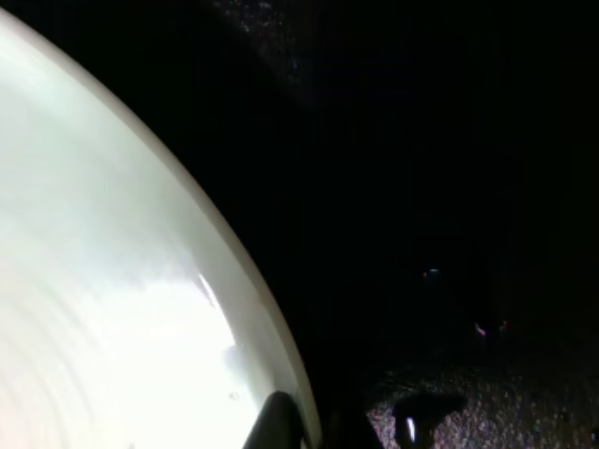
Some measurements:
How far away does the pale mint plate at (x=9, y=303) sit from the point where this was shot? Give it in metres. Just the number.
0.104
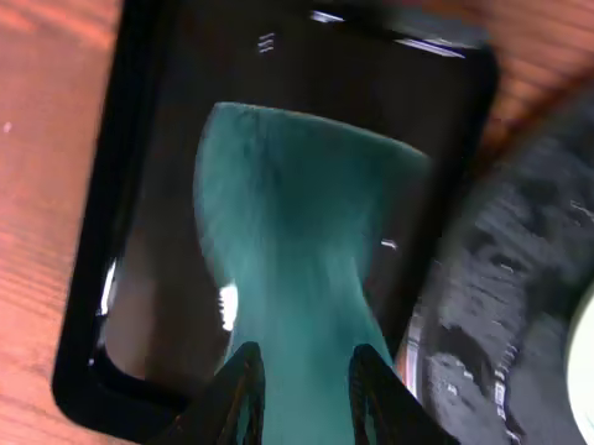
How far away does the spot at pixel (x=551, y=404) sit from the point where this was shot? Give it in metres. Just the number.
0.249
